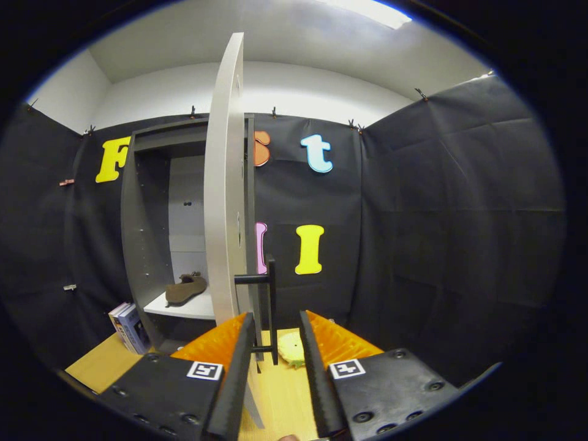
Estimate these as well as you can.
How far away does the surface at [356, 302] sit from the point where this was shot in cm? Answer: 122
Can you tell if the surface at [290, 331] is closer to the camera than the surface at [350, 146]? (Y/N) Answer: Y
What's the distance from my viewpoint to the surface at [304, 245] in cm? Answer: 114
camera distance: the surface at [340, 256] less than the surface at [430, 182]? (Y/N) Answer: N
How far off is the surface at [157, 248] from whoever took this picture in cm? Answer: 59
